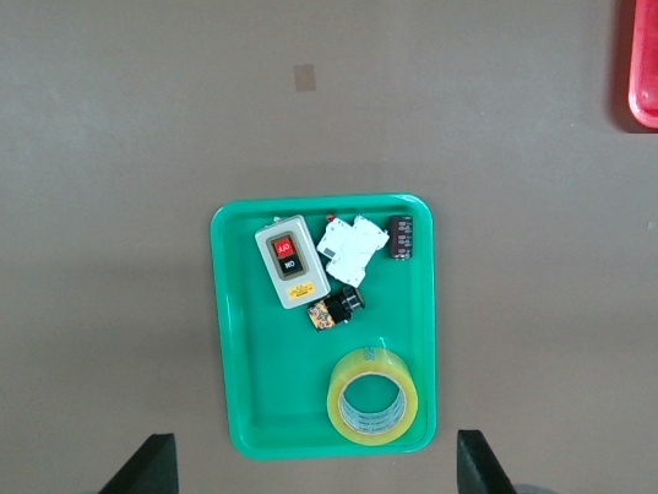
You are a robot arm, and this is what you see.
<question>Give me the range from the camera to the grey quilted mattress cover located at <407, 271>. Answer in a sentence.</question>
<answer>I don't see a grey quilted mattress cover.</answer>
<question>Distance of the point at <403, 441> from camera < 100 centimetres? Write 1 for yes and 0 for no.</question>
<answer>1</answer>
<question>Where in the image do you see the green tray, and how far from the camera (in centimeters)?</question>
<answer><238, 330>, 59.6 centimetres</answer>
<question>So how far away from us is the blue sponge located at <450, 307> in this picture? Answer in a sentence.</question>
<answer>This photo doesn't show any blue sponge.</answer>
